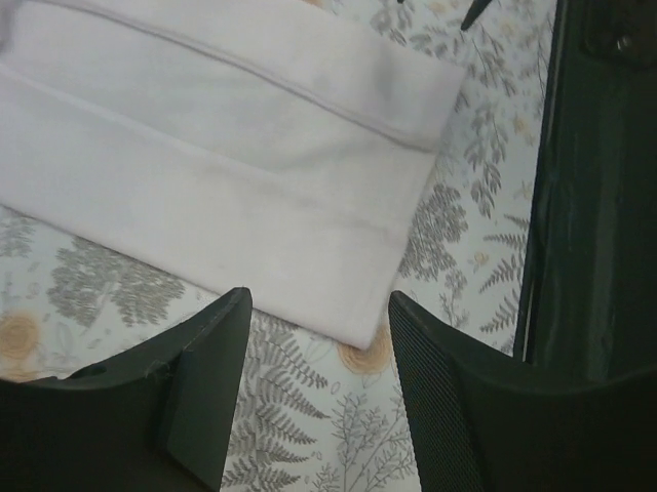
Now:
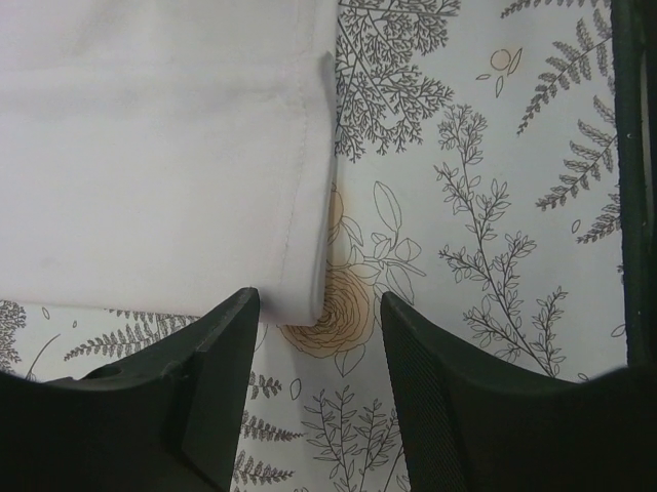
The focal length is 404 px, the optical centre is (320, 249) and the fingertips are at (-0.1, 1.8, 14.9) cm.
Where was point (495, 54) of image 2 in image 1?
[477, 254]
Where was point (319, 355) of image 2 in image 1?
[355, 371]
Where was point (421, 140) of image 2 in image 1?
[436, 279]
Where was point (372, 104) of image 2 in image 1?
[419, 253]
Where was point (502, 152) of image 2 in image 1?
[470, 298]
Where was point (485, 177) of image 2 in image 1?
[460, 307]
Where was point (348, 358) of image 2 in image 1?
[370, 378]
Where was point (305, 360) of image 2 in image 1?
[346, 372]
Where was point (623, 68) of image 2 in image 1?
[525, 281]
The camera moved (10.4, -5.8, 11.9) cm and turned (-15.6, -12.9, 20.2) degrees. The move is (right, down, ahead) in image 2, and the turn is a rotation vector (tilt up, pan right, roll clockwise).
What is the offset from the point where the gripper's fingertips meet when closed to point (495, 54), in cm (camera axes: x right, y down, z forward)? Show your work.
Match in image 1: (477, 254)
Lens distortion: small
With the camera's turn undone = (477, 254) rotated by (15.6, 12.9, -20.2) degrees = (574, 52)
Parallax in x = 574 − 495 = 79 px
Pixels from centre = 574 − 320 = 254 px
Depth = (focal length × move right − pixels from centre × move ahead) / parallax = (404 × 10.4 − 254 × 11.9) / 79 = (4201.6 − 3022.6) / 79 = 1179 / 79 = 14.9 cm
Right of the camera = (x − centre x) × depth / focal length = (495 − 320) × 14.9 / 404 = 6.5 cm
Down from the camera = (y − centre y) × depth / focal length = (54 − 249) × 14.9 / 404 = -7.2 cm
Offset = (right, down, depth) − fingertips = (6.5, -7.2, 14.9) − (-0.1, 1.8, 14.9) = (6.6, -9.0, 0.0) cm
If I closed now, would that point be between the fingertips? no
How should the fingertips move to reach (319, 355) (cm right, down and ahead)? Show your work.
Match in image 1: (355, 371)
Lens distortion: small
With the camera's turn undone = (355, 371) rotated by (15.6, 12.9, -20.2) degrees = (468, 227)
Parallax in x = 468 − 319 = 149 px
Pixels from centre = 468 − 320 = 148 px
Depth = (focal length × move right − pixels from centre × move ahead) / parallax = (404 × 10.4 − 148 × 11.9) / 149 = (4201.6 − 1761.2) / 149 = 2440.4 / 149 = 16.4 cm
Right of the camera = (x − centre x) × depth / focal length = (319 − 320) × 16.4 / 404 = 0.0 cm
Down from the camera = (y − centre y) × depth / focal length = (355 − 249) × 16.4 / 404 = 4.3 cm
Offset = (right, down, depth) − fingertips = (0.0, 4.3, 16.4) − (-0.1, 1.8, 14.9) = (0.1, 2.5, 1.5) cm
If I closed now, would that point be between the fingertips? no
